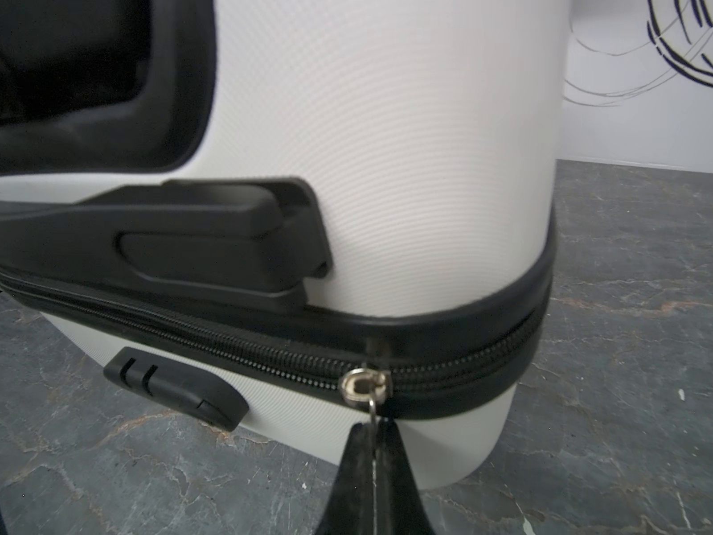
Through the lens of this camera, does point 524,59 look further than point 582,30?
No

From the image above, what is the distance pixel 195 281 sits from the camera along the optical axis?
70mm

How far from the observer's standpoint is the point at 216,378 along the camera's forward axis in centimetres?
12.4

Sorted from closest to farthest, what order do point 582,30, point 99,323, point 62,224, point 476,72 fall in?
point 476,72, point 62,224, point 99,323, point 582,30

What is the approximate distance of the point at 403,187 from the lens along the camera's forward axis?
0.059 metres

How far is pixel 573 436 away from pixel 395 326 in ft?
0.696

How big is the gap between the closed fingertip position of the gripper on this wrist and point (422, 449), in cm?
2.0

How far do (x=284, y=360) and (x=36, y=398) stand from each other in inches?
14.87

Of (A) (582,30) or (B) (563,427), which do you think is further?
(A) (582,30)

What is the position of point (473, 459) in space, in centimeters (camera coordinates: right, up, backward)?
(4.5, -6.8, -11.1)

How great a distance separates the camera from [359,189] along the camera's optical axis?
2.38 inches

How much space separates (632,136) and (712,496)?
18.05 inches

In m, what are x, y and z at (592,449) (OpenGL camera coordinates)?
(0.159, -0.114, -0.192)

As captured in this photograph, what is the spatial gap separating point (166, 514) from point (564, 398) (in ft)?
0.976

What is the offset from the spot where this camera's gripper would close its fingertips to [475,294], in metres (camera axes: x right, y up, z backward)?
(0.023, 0.044, 0.023)

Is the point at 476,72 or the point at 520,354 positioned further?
the point at 520,354

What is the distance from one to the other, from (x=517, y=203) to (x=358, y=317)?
0.150 feet

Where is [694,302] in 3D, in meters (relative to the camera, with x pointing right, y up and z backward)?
(0.309, -0.030, -0.255)

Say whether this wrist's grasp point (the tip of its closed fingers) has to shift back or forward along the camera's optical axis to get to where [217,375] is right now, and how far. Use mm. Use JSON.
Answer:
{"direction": "forward", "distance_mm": 28}

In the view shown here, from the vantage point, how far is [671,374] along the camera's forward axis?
0.706ft

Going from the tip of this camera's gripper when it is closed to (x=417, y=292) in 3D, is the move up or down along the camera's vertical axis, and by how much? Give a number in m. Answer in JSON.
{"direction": "up", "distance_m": 0.045}

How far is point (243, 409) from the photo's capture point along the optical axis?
125 millimetres

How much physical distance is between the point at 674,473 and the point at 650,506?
0.092 ft

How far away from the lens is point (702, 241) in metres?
0.306

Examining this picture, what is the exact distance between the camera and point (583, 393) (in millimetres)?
218

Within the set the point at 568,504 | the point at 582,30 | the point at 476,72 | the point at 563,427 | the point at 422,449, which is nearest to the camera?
the point at 476,72

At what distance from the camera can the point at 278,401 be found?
11.5cm
